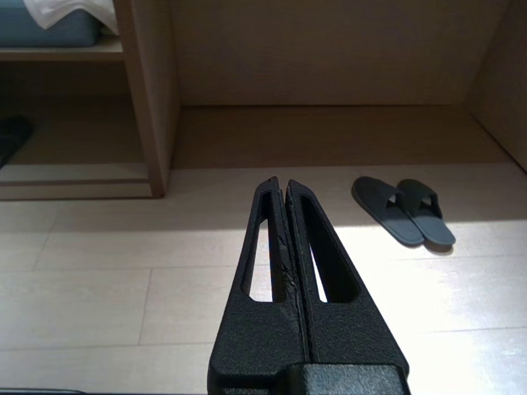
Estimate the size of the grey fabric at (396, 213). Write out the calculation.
True size ≈ 25.9 cm
Opposite edges: (358, 178), (423, 238)
Size in pixels = √((423 − 358)² + (238 − 178)²) = 88 px
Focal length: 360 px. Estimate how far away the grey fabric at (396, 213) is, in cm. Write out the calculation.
Depth = focal length × true size ÷ size in pixels = 360 × 25.9 ÷ 88 = 106.0 cm
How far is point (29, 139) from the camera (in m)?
1.136
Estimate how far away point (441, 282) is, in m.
0.879
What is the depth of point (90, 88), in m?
1.334
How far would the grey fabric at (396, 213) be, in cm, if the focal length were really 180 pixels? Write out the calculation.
Depth = focal length × true size ÷ size in pixels = 180 × 25.9 ÷ 88 = 53.0 cm
